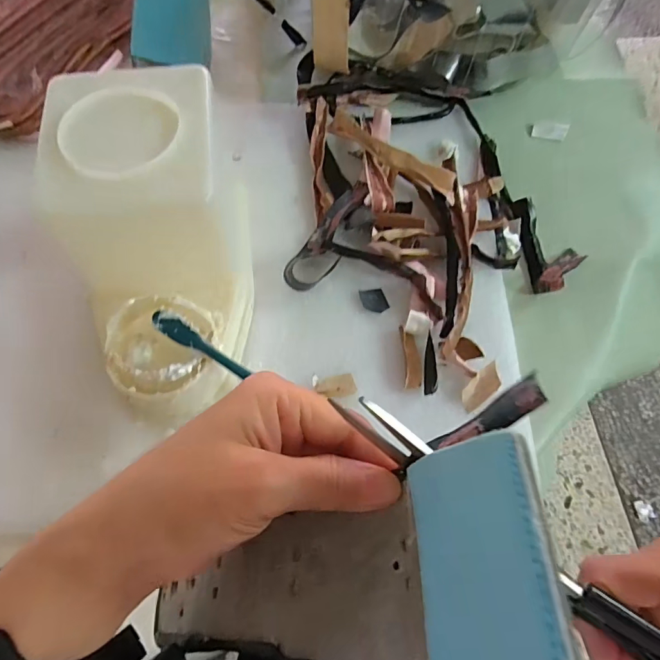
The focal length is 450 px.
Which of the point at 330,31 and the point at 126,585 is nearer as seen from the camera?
the point at 126,585

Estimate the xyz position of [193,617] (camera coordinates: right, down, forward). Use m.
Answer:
(-0.063, 0.132, 0.202)

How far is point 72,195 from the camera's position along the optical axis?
0.828 feet

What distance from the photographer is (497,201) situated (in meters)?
0.389

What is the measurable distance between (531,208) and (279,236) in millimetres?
211

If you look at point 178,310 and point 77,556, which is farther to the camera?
point 178,310

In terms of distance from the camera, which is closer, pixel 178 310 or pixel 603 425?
pixel 178 310

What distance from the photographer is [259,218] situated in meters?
0.369

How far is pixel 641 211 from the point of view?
400mm

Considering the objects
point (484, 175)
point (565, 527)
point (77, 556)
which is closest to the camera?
point (77, 556)

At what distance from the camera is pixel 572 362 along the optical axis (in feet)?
1.116

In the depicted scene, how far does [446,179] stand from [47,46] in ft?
1.284

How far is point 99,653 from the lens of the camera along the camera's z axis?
180 millimetres

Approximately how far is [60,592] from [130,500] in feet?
0.137

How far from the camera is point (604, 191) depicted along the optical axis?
1.323ft

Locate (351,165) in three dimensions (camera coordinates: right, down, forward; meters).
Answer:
(0.018, -0.142, 0.396)

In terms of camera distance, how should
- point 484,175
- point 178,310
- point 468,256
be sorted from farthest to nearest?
point 484,175, point 468,256, point 178,310

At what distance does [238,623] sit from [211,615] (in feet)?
0.068

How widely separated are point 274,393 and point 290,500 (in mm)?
40

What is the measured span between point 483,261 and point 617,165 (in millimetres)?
186

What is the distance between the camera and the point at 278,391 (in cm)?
17.3

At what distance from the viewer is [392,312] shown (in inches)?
13.10

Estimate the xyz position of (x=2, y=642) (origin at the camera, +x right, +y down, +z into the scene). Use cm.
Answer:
(-11.3, 10.8, 15.1)
